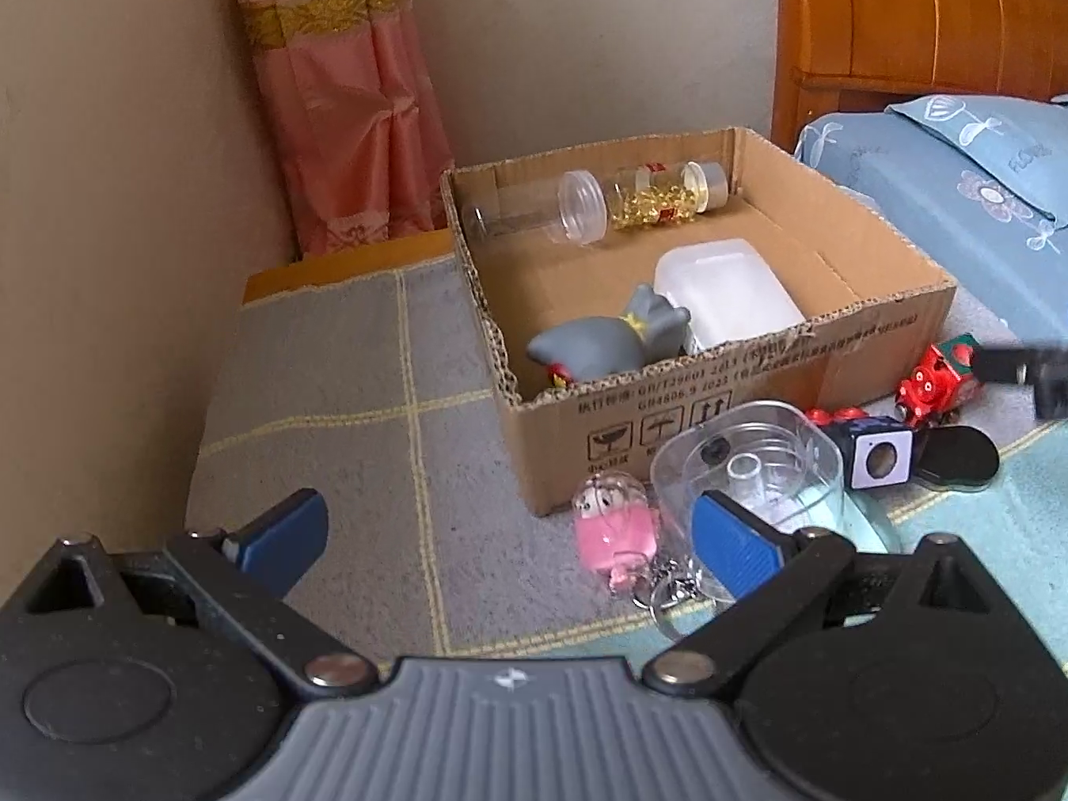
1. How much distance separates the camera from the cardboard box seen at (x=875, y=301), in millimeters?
236 millimeters or so.
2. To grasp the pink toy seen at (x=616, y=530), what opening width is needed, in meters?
I'd put it at 0.034 meters.
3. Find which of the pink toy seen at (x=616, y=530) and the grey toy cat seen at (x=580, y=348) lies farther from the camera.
The grey toy cat is the more distant one.
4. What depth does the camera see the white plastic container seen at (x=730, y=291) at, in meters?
It's about 0.293 meters away.
